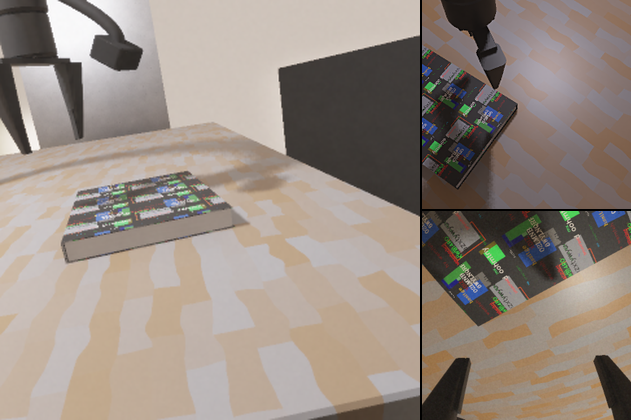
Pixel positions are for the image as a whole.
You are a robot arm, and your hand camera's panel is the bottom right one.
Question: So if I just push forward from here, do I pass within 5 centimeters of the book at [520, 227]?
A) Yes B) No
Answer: B) No

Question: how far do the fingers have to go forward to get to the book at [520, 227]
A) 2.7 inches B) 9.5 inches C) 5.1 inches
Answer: A) 2.7 inches

